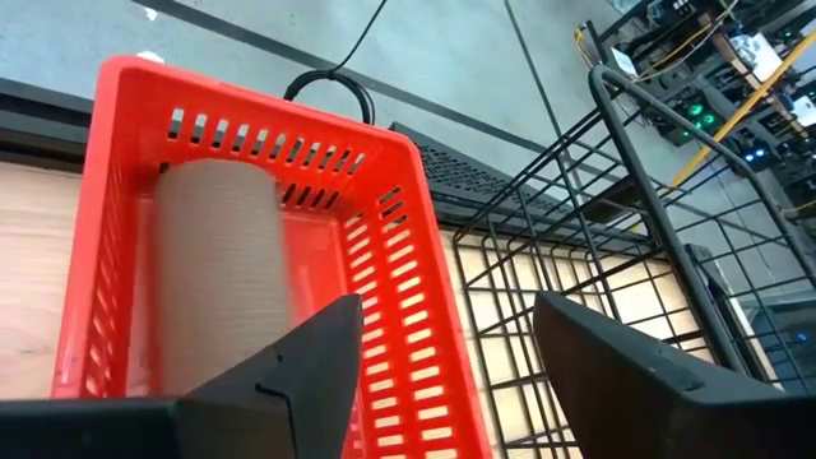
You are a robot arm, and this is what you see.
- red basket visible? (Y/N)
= Y
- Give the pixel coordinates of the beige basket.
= not in frame
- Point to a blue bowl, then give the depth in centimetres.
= not in the image
